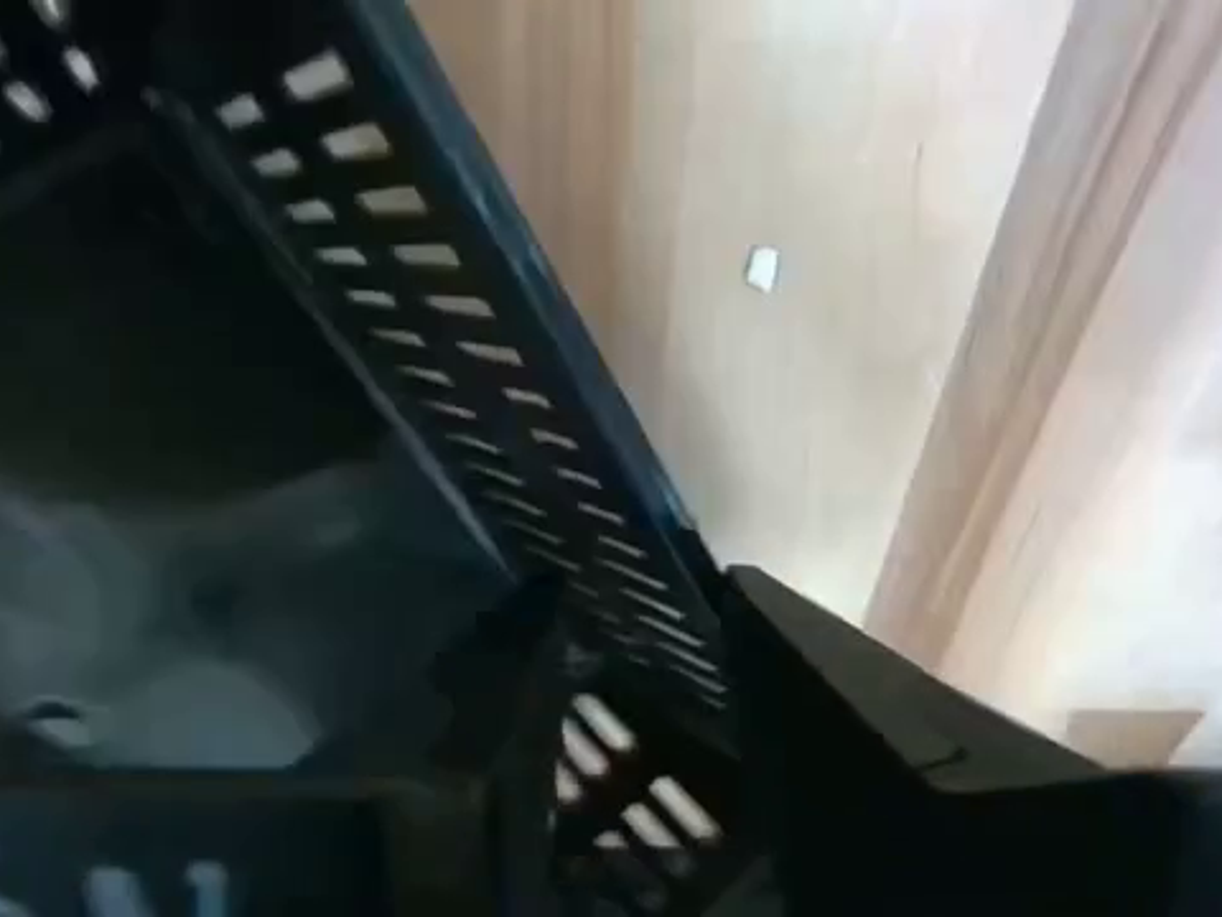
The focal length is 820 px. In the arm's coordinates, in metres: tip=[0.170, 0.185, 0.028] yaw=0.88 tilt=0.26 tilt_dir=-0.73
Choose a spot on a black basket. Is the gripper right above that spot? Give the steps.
Black basket: pixel (126, 436)
Where the gripper would land: (626, 420)
Error right in the picture ≈ -0.080 m
Error up in the picture ≈ 0.006 m
Picture right, in the arm's axes = (cos(yaw), sin(yaw)) = (cos(0.88), sin(0.88)) = (0.637, 0.771)
Picture up, in the arm's axes = (-sin(yaw), cos(yaw)) = (-0.771, 0.637)
Move = error right * picture right + error up * picture up = -0.080 * (0.637, 0.771) + 0.006 * (-0.771, 0.637) = (-0.056, -0.058) m
Goal = tip + move = (0.170, 0.185) + (-0.056, -0.058) = (0.114, 0.127) m
Length of the move = sqrt((-0.056)^2 + (-0.058)^2) = 0.081 m
Lined up (within 0.02 m)? 0.081 >= 0.02, so no
